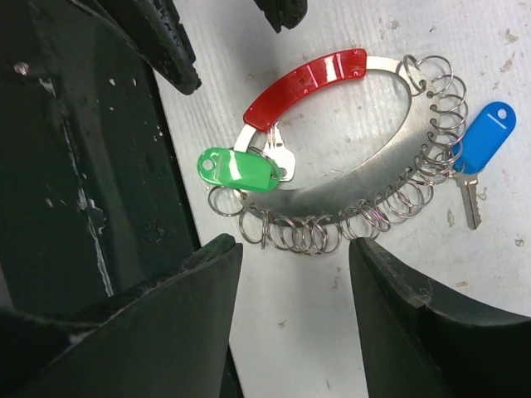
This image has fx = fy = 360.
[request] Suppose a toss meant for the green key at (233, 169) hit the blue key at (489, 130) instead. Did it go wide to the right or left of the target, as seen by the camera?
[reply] right
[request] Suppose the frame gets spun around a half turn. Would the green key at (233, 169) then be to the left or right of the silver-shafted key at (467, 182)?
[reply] right
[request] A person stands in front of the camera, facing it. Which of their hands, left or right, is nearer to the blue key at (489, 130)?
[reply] left
